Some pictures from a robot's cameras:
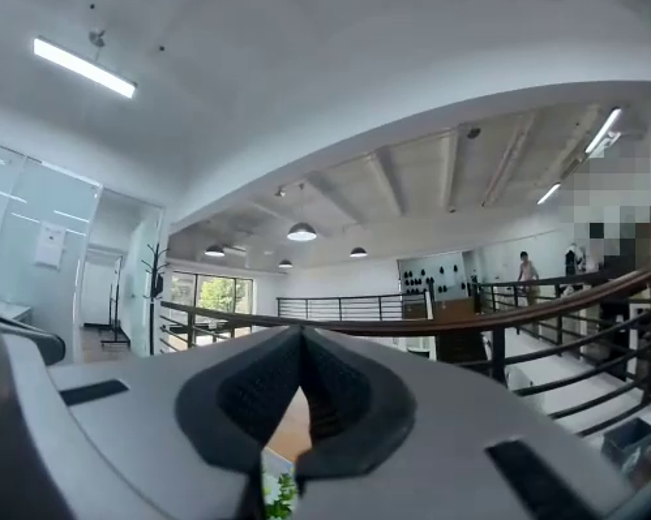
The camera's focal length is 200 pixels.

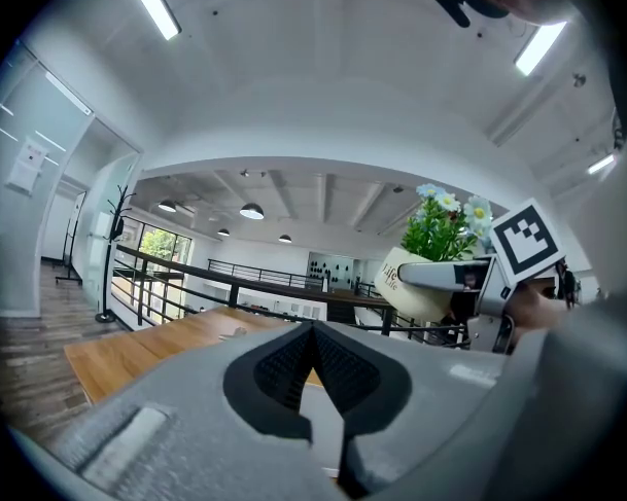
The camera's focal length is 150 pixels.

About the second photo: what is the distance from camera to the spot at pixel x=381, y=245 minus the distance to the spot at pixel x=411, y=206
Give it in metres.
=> Approximately 3.03 metres.
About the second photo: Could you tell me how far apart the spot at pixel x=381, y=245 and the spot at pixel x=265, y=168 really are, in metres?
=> Approximately 7.30 metres.
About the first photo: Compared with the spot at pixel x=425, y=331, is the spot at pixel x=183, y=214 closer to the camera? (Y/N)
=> N.
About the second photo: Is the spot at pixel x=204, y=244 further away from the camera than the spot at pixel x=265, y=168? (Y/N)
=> Y.
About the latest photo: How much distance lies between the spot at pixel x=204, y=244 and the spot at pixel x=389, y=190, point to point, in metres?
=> Approximately 8.72 metres.
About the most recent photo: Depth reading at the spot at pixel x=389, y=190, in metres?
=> Approximately 4.12 metres.
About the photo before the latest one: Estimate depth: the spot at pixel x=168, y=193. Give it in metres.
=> Approximately 2.44 metres.
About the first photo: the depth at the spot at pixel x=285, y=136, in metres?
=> Approximately 1.56 metres.
